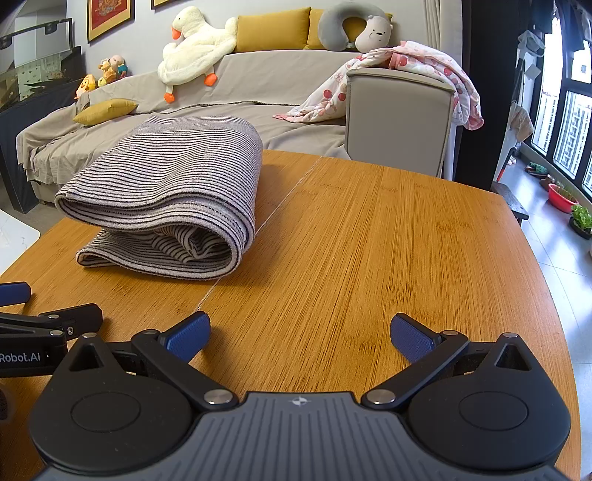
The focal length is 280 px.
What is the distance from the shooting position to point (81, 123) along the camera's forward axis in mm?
1189

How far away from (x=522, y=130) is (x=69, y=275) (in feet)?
5.499

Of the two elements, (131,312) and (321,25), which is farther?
(321,25)

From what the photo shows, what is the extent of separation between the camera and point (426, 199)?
0.277m

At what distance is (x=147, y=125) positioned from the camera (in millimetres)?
240

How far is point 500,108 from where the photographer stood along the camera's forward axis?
0.765 m

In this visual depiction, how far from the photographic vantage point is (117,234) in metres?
0.204

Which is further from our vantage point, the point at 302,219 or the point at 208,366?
the point at 302,219

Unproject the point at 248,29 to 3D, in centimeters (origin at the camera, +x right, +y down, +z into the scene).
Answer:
(-26.5, -114.3, 106.2)

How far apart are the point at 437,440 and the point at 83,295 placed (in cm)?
22.9

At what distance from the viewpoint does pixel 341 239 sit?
0.716 ft

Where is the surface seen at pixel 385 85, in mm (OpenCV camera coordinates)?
(181, -349, 486)

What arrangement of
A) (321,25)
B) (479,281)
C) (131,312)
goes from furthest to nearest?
(321,25)
(479,281)
(131,312)

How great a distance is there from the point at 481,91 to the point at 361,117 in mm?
657

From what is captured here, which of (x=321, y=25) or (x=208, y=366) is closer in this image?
(x=208, y=366)

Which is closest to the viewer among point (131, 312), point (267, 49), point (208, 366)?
point (208, 366)

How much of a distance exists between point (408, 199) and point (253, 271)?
184 mm

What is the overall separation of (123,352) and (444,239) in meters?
0.241

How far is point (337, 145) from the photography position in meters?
0.626

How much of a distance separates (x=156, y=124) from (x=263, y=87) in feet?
3.485

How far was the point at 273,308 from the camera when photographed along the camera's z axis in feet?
0.538

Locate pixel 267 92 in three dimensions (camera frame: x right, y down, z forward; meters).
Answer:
(-0.148, -0.726, 1.111)

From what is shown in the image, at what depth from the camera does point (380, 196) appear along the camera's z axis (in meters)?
0.278
